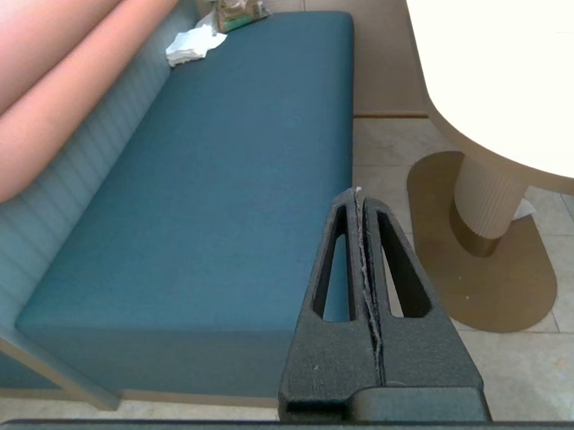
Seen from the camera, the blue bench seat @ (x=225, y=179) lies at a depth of 29.4 in.
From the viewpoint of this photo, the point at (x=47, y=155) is 22.7 in away.
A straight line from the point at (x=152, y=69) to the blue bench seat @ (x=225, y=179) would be 18.7 in long.
